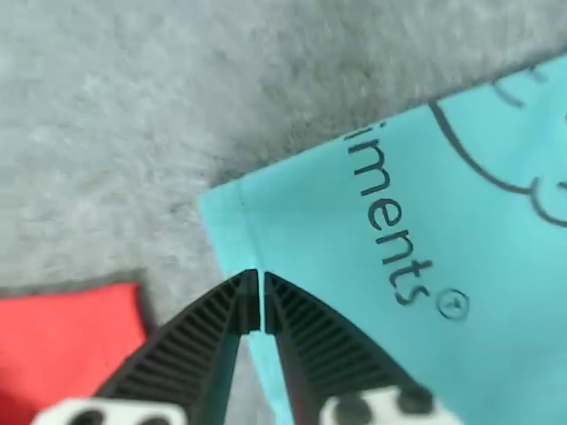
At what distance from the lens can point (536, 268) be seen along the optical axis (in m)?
0.159

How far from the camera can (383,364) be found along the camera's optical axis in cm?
8.8

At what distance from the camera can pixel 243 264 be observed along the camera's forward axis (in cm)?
17.2

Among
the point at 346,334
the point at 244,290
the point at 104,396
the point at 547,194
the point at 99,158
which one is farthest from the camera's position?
the point at 99,158

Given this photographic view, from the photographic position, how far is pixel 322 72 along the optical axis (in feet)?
0.552

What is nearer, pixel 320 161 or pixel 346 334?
pixel 346 334

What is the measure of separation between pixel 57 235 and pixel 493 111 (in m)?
0.194

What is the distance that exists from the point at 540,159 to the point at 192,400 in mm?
154

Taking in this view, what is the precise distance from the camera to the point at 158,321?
178mm

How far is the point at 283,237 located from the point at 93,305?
87mm

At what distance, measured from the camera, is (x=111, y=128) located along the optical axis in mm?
178

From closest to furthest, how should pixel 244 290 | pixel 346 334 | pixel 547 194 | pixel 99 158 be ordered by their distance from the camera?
pixel 346 334, pixel 244 290, pixel 547 194, pixel 99 158

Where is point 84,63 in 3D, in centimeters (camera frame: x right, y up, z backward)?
(-8.8, 6.7, -17.9)

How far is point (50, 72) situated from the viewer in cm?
18.1

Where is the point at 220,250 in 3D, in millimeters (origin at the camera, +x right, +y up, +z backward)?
(-27, -16, -174)

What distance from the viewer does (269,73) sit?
6.72 inches

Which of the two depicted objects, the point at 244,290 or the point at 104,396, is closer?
the point at 104,396

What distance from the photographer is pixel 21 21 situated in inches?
7.17

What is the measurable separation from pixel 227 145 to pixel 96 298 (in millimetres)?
86

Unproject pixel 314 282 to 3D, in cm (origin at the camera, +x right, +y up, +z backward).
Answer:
(1.3, -2.7, -15.7)

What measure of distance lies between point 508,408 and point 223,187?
0.148 meters

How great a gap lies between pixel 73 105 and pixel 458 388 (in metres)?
0.199
